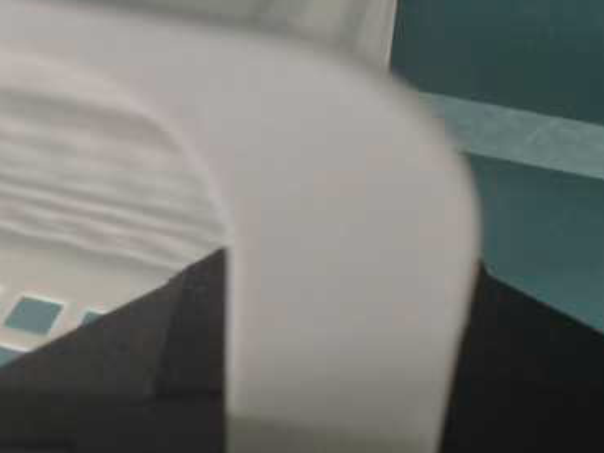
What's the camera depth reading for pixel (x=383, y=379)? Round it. 3 inches
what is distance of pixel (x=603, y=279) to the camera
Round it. 9 inches
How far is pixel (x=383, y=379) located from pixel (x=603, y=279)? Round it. 6 inches
